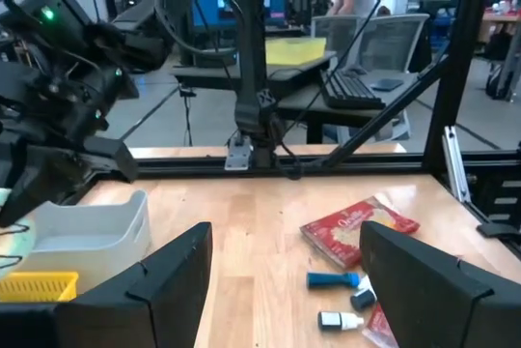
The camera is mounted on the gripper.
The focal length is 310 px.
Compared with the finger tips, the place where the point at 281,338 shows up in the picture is lower.
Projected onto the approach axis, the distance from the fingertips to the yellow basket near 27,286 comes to 0.20 metres.
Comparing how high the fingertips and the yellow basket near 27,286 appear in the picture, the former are higher.
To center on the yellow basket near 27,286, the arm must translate left.
